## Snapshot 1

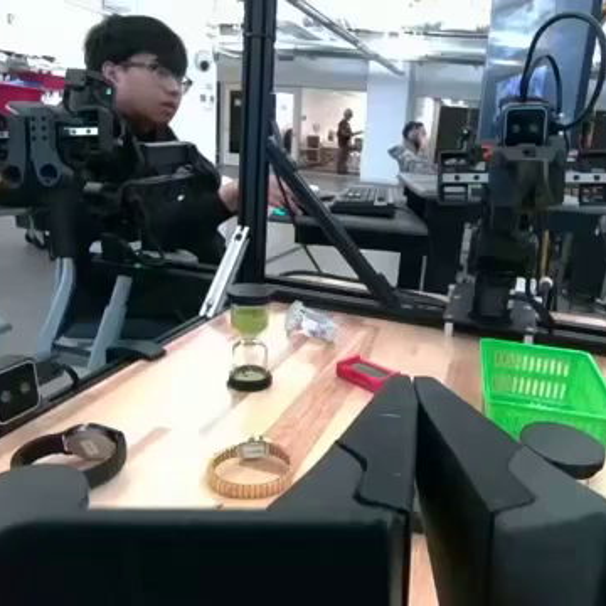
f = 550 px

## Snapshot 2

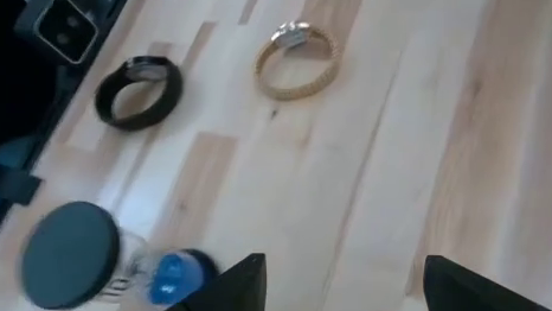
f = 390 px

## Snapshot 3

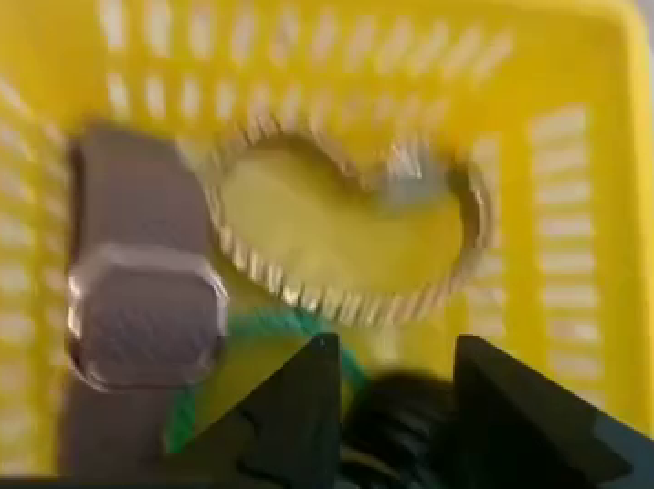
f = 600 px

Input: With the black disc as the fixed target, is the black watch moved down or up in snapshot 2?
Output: down
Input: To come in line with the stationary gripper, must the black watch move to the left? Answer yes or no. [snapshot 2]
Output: no
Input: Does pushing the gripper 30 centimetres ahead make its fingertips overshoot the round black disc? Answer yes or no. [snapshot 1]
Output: yes
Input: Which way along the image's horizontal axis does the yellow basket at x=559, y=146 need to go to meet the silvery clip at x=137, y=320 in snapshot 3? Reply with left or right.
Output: left
